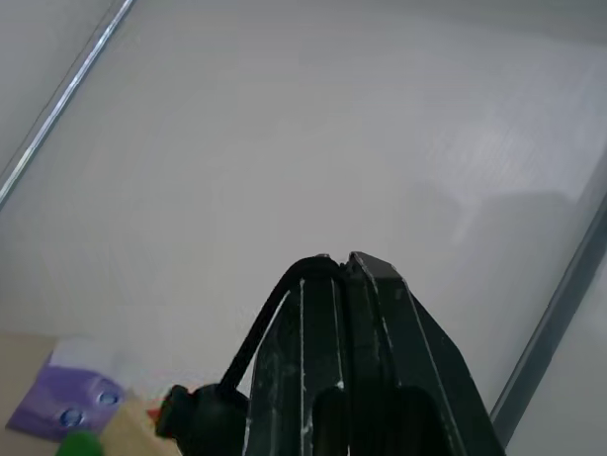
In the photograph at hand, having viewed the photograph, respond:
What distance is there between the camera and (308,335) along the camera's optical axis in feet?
0.223

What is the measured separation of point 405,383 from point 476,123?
629mm

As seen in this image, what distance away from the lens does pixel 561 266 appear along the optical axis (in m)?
0.535

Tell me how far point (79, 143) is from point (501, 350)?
892 mm

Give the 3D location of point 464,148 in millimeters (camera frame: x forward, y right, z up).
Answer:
(604, 246, 121)

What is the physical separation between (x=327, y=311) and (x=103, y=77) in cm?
97.2

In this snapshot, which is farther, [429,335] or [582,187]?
[582,187]

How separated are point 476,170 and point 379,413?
1.954ft

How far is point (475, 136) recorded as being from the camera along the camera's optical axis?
602 mm

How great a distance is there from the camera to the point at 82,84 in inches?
34.32

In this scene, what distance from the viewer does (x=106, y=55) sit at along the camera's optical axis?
0.871 metres

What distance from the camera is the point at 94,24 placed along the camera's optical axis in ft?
2.811

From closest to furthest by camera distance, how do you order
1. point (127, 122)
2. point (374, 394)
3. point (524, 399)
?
point (374, 394), point (524, 399), point (127, 122)

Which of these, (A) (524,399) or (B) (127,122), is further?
(B) (127,122)

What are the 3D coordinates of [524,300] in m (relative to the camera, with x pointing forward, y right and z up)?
(0.537, 0.300, -0.098)

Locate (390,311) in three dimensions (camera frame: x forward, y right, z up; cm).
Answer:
(7.1, 1.6, -1.5)

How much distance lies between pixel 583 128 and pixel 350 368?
65.6 centimetres

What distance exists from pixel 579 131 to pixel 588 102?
0.045m

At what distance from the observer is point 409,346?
0.213 feet

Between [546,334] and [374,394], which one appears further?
[546,334]

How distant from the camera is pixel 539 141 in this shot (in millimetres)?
575

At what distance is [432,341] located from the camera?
0.068 metres

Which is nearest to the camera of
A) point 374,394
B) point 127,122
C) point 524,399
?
point 374,394
